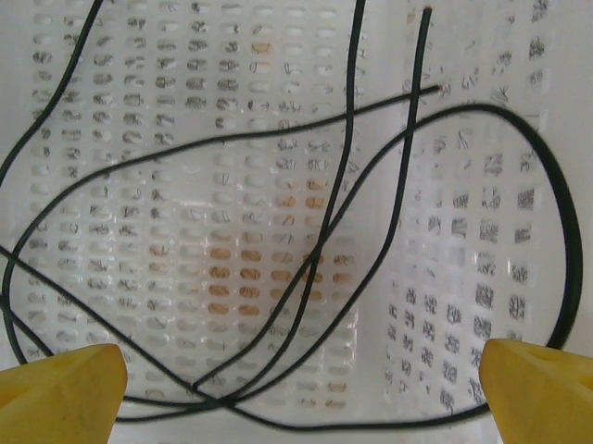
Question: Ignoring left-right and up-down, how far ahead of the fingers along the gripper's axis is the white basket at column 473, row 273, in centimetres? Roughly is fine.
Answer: Close to 3 cm.

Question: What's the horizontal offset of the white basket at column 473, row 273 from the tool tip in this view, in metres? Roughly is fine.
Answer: About 0.06 m to the right.

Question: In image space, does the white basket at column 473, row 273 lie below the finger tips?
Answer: No.

